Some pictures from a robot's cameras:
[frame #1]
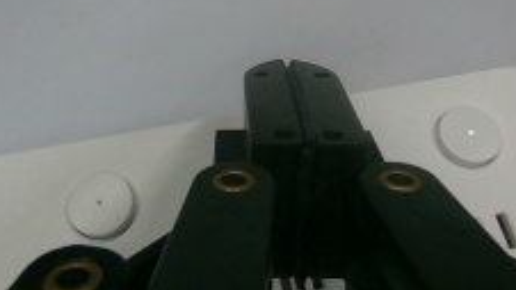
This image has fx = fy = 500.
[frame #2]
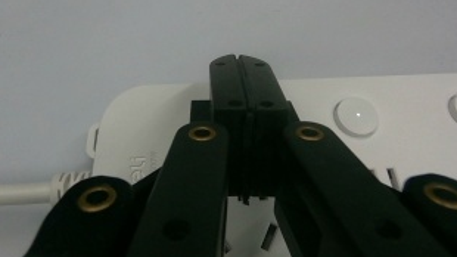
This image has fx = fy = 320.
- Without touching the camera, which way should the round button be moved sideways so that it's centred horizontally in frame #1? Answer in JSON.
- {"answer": "left"}
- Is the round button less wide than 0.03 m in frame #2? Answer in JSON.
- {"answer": true}
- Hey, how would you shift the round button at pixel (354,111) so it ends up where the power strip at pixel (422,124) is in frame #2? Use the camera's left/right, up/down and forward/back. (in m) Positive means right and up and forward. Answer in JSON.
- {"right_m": 0.02, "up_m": 0.00, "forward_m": 0.00}
